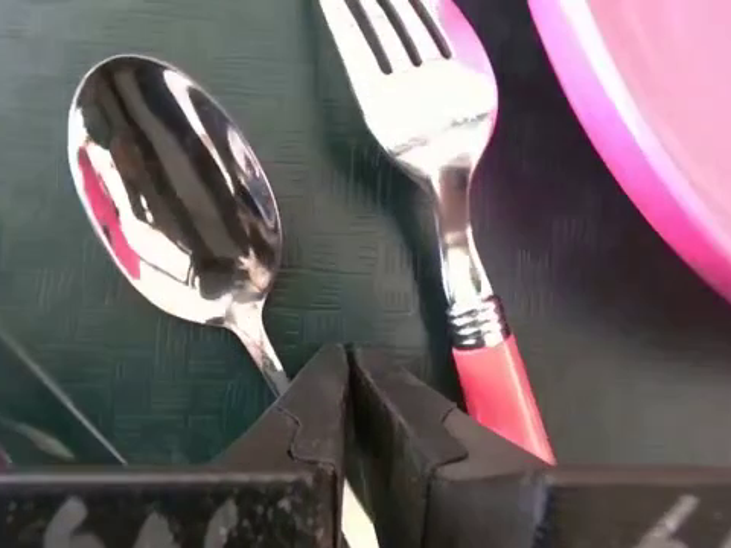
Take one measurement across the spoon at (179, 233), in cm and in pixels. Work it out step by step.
Physical span ≈ 3.4 cm
Endpoints: (121, 270), (267, 180)
Span in the image = √((267 - 121)² + (270 - 180)²) = 172 px
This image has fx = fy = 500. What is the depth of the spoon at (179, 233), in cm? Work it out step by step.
Depth = focal length · physical span / span in the image = 500 · 3.4 / 172 = 9.9 cm
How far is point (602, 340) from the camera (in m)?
0.11
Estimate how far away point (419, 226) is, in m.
0.11
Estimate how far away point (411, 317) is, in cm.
10.7
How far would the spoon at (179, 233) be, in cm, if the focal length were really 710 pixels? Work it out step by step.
Depth = focal length · physical span / span in the image = 710 · 3.4 / 172 = 14.0 cm
